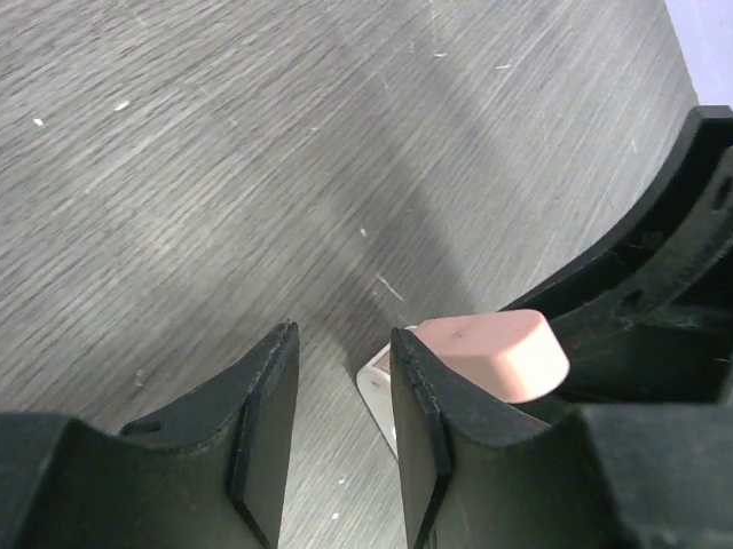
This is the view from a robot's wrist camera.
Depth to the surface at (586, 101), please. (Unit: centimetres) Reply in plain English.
The surface at (586, 101) appears at a camera distance of 31.0 cm.
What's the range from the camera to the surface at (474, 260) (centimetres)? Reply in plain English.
Measured from the camera, the surface at (474, 260) is 23.0 cm away.
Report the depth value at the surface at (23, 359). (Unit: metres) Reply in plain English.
From the viewpoint of this photo, the surface at (23, 359) is 0.117 m away.
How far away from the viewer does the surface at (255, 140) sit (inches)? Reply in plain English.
The surface at (255, 140) has a depth from the camera of 6.3 in.
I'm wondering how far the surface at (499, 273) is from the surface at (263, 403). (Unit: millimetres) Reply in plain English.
The Euclidean distance from the surface at (263, 403) to the surface at (499, 273) measures 176 mm.
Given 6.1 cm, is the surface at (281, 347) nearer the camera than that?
no
